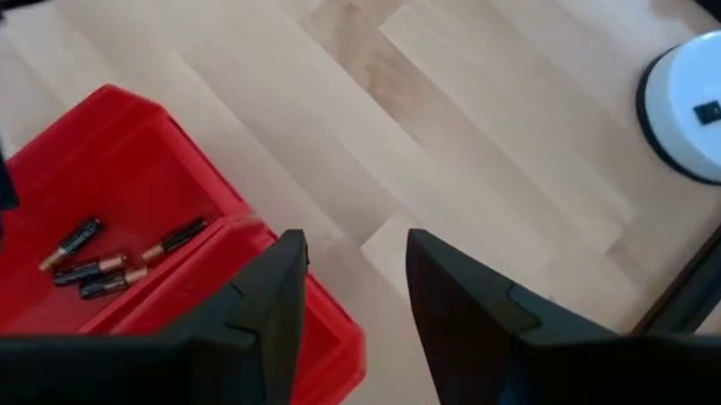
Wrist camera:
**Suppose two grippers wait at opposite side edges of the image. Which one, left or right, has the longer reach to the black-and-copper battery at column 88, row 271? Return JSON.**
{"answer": "right"}

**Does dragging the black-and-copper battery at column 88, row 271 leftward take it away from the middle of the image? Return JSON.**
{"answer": "yes"}

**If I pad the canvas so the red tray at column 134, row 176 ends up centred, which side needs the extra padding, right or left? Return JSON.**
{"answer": "left"}

